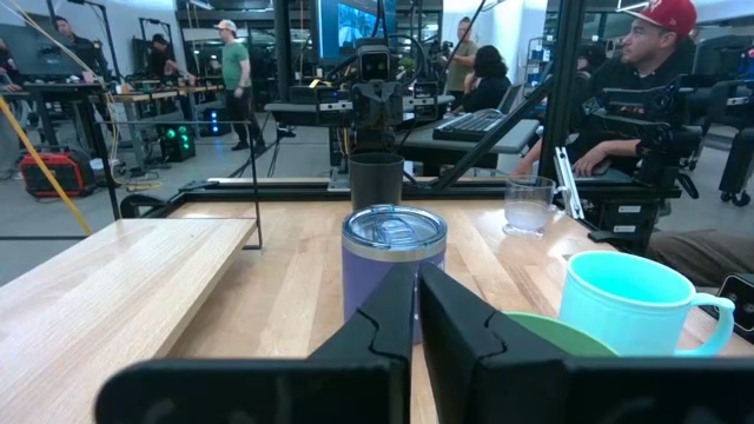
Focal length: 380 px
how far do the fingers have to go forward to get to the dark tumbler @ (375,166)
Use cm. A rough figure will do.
~38 cm

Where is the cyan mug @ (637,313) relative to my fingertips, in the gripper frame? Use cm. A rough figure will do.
17 cm right, 10 cm down and 13 cm forward

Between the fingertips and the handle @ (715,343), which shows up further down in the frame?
The handle @ (715,343)

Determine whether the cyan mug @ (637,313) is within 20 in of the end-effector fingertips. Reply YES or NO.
YES

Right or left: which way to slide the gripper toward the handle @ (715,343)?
Right

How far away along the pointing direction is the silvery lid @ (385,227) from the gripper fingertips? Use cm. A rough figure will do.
~24 cm

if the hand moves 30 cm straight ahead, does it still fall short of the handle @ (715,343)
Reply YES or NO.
NO

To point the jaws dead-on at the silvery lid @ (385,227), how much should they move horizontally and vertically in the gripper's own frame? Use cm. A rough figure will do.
1 cm left and 8 cm down

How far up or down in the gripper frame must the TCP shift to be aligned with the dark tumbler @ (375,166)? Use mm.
50 mm down

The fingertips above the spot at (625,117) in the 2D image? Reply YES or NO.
NO

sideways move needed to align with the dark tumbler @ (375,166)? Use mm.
17 mm left

